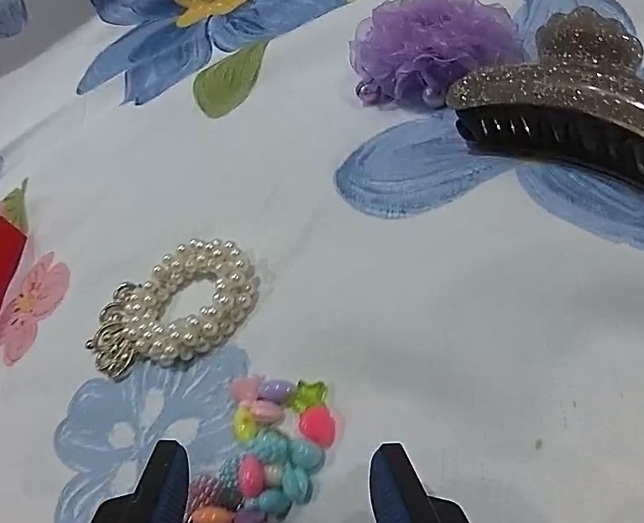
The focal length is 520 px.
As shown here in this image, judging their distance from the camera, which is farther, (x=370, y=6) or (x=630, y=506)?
(x=370, y=6)

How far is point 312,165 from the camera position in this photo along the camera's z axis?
9.02 inches

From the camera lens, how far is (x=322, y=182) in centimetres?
21.7

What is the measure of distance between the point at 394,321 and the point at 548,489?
0.233ft

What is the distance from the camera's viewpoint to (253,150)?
0.258 meters

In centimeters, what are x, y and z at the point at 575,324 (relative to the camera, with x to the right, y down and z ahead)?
(7.3, 1.6, 13.5)

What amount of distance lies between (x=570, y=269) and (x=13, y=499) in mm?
252

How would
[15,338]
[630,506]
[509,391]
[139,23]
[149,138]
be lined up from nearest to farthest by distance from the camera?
[630,506] → [509,391] → [15,338] → [149,138] → [139,23]

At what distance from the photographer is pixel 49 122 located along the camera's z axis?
412mm

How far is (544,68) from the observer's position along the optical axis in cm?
16.5

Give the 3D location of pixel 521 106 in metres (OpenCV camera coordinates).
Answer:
(0.070, -0.055, 0.167)

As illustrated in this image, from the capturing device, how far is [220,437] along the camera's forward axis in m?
0.168

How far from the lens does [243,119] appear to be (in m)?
0.278

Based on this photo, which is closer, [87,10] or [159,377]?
[159,377]

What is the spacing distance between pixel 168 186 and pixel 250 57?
0.337ft

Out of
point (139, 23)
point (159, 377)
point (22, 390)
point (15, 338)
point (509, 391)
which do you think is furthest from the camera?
point (139, 23)

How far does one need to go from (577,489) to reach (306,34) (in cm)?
28.2

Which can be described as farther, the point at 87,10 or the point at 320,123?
the point at 87,10

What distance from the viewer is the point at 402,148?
210mm

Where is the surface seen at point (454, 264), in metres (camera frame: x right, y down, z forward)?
(0.043, 0.001, 0.163)

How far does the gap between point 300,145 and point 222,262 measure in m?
0.073

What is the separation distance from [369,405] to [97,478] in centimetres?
11.8

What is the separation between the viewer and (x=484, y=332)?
146 mm
